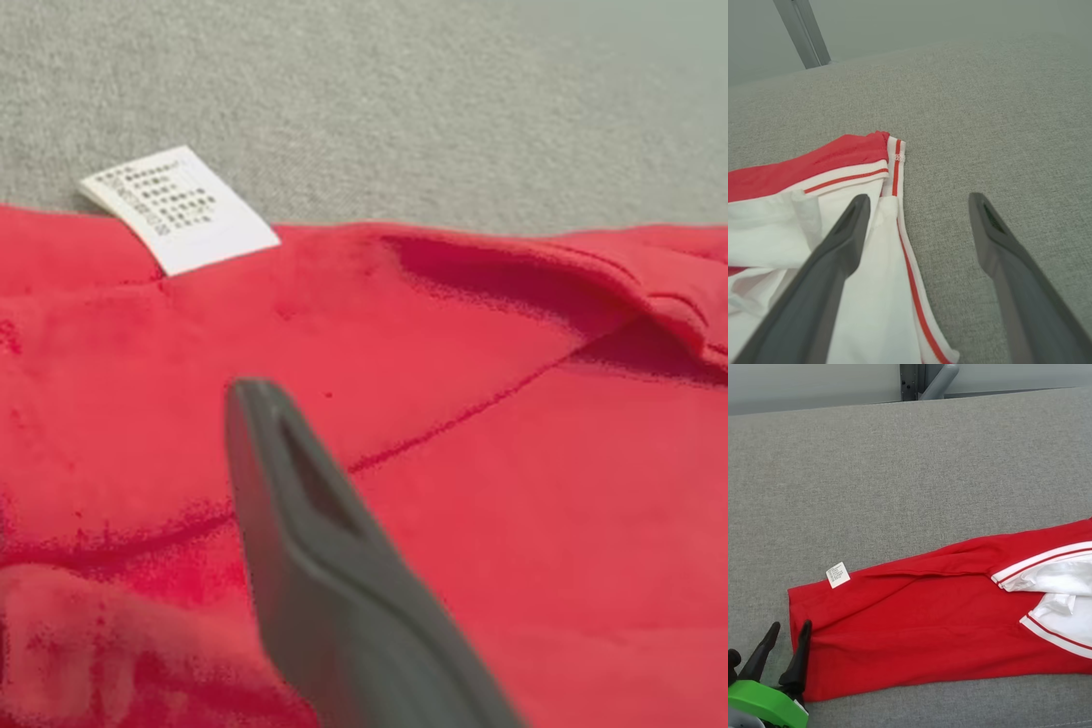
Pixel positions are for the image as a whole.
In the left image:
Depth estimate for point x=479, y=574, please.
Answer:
roughly 18.7cm
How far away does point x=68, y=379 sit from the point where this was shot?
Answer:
roughly 13.1cm
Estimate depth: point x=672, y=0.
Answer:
roughly 103.2cm
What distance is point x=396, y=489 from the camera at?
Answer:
roughly 18.5cm
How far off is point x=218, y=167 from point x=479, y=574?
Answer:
roughly 9.6cm
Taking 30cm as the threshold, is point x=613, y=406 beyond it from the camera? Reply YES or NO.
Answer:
NO
